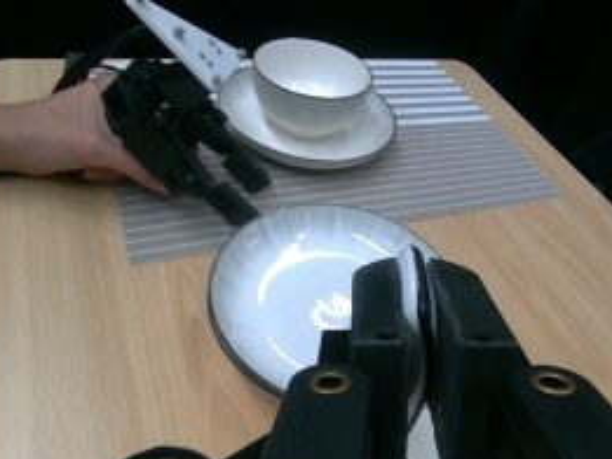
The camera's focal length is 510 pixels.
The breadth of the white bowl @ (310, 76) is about 11.2 centimeters.
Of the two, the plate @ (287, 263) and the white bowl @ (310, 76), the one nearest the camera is the plate.
